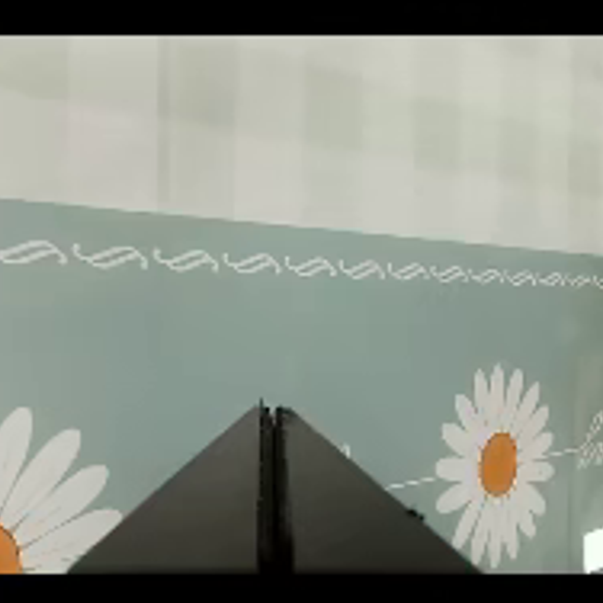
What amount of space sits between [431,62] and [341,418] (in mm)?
200

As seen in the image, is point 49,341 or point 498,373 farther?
point 498,373

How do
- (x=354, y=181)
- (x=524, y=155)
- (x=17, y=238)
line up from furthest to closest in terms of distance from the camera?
(x=524, y=155) > (x=354, y=181) > (x=17, y=238)

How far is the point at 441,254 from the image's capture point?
0.429 meters

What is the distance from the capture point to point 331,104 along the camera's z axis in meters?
0.377

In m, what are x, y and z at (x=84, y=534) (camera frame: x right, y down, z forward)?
(-0.083, 0.089, 0.291)

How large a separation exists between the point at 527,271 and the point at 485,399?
0.287ft

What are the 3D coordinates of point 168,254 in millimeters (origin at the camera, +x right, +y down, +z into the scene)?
(-55, -19, 318)

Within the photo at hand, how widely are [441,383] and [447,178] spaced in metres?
0.115

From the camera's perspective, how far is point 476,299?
449 millimetres

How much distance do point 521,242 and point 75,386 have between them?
29.8 centimetres

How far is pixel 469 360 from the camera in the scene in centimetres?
44.6

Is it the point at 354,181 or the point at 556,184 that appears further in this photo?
the point at 556,184

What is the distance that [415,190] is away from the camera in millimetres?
416

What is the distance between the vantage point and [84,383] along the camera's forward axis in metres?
0.293

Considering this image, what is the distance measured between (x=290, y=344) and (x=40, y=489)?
13.0cm

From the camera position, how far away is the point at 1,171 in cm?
27.3

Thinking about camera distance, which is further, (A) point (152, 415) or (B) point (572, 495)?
(B) point (572, 495)

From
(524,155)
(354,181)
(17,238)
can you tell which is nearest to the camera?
(17,238)

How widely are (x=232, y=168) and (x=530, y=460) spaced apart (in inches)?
10.86

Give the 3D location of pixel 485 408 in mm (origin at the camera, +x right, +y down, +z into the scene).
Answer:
(108, 63, 454)

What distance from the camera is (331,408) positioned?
37.6 cm

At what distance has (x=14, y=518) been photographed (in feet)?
0.897
